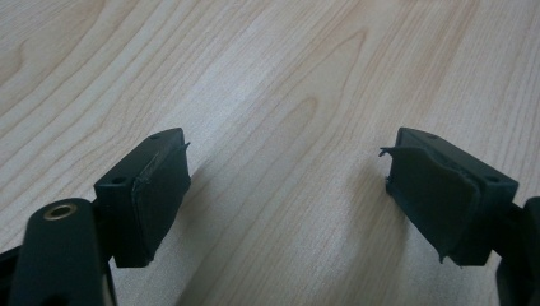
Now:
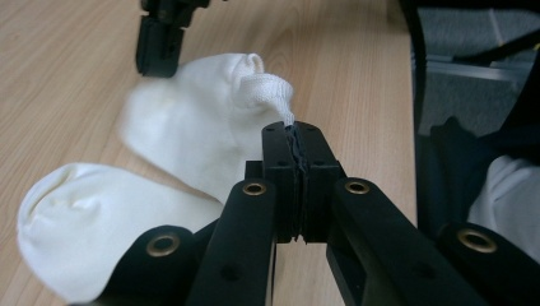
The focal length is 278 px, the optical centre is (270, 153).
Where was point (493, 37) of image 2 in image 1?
out of view
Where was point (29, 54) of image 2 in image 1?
out of view
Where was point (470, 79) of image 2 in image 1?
out of view
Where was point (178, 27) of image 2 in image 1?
out of view
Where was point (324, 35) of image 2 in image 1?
out of view
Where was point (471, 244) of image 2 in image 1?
on the gripper
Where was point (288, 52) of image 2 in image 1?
out of view
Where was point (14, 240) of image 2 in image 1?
out of view
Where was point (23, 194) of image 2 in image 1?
out of view
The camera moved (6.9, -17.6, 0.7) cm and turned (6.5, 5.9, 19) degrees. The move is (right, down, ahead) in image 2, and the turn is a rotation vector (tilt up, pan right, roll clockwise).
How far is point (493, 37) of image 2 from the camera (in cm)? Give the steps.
Same point in image 1: out of view, so can't triangulate
Depth by eye ≈ 113.5 cm
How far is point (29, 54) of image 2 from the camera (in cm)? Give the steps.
Same point in image 1: out of view, so can't triangulate
Depth by eye ≈ 28.9 cm
